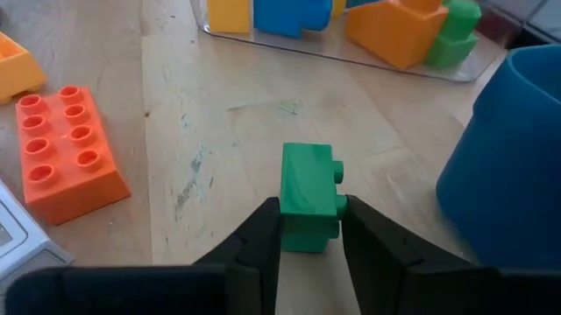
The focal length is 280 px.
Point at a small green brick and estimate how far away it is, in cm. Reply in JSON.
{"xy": [308, 194], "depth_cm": 10.1}
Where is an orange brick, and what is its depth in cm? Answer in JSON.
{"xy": [64, 150], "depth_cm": 12.0}
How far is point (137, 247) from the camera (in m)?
0.116
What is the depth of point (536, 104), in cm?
8.2
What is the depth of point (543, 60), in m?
0.108
